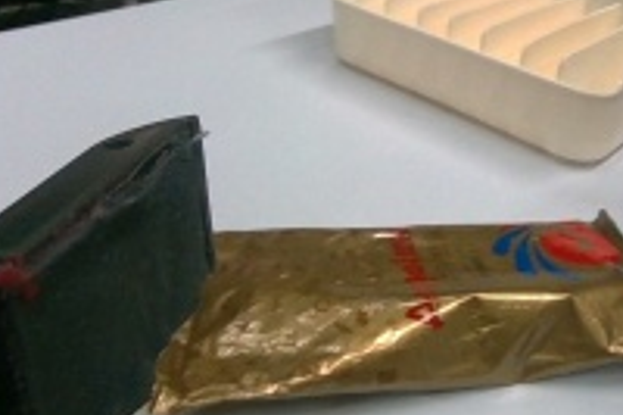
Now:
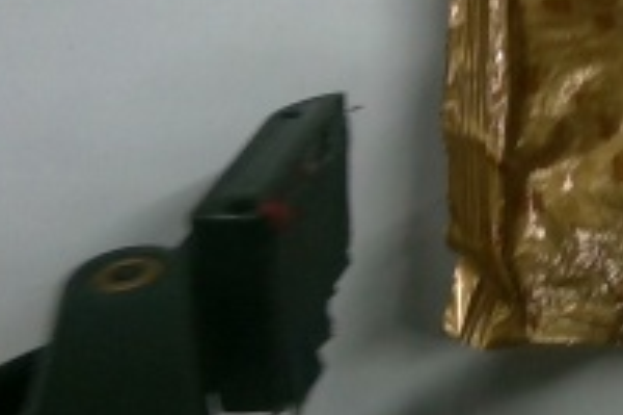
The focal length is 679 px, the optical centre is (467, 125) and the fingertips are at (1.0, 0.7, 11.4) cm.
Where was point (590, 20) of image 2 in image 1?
[234, 271]
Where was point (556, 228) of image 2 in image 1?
[205, 360]
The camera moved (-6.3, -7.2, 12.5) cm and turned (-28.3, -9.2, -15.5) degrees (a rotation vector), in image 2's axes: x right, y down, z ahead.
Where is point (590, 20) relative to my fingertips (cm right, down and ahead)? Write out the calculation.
In image 1: (234, 271)
Lens distortion: small
Corrected for the turn = (234, 271) rotated by (28.3, 9.2, 15.5) degrees = (361, -121)
Disparity in x = 361 − 590 = -229 px
Pixels from centre = 361 − 467 = -106 px
Depth = (focal length × move right − pixels from centre × move ahead) ÷ disparity = (679 × (-6.3) − (-106) × 12.5) ÷ (-229) = (-4277.7 − (-1325)) ÷ (-229) = -2952.7 ÷ (-229) = 12.9 cm
Right of the camera = (x − centre x) × depth ÷ focal length = (590 − 467) × 12.9 ÷ 679 = 2.3 cm
Down from the camera = (y − centre y) × depth ÷ focal length = (20 − 125) × 12.9 ÷ 679 = -2.0 cm
From the fingertips = (right, down, depth) − fingertips = (2.3, -2.0, 12.9) − (1.0, 0.7, 11.4) = (1.3, -2.7, 1.5) cm
Between the fingers? no
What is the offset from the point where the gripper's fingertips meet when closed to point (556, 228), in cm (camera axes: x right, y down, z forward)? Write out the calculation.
In image 1: (205, 360)
Lens distortion: small
Corrected for the turn = (205, 360) rotated by (28.3, 9.2, 15.5) degrees = (324, -43)
Disparity in y = -43 − 228 = -271 px
Pixels from centre = -43 − 125 = -168 px
Depth = (focal length × move down − pixels from centre × move ahead) ÷ disparity = (679 × (-7.2) − (-168) × 12.5) ÷ (-271) = (-4888.8 − (-2100)) ÷ (-271) = -2788.8 ÷ (-271) = 10.3 cm
Right of the camera = (x − centre x) × depth ÷ focal length = (556 − 467) × 10.3 ÷ 679 = 1.4 cm
Down from the camera = (y − centre y) × depth ÷ focal length = (228 − 125) × 10.3 ÷ 679 = 1.6 cm
From the fingertips = (right, down, depth) − fingertips = (1.4, 1.6, 10.3) − (1.0, 0.7, 11.4) = (0.4, 0.9, -1.1) cm
Between the fingers? yes
